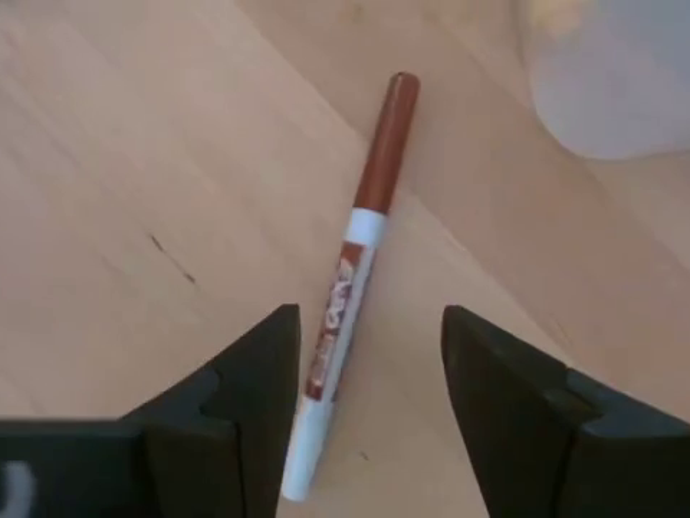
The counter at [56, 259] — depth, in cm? Around 15.2 cm.
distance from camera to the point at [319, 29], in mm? Around 163 mm.
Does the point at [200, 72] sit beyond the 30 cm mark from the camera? No.
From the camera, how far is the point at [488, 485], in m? Around 0.086 m.
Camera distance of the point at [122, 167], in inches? Around 6.2 in.
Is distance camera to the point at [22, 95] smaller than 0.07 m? No.
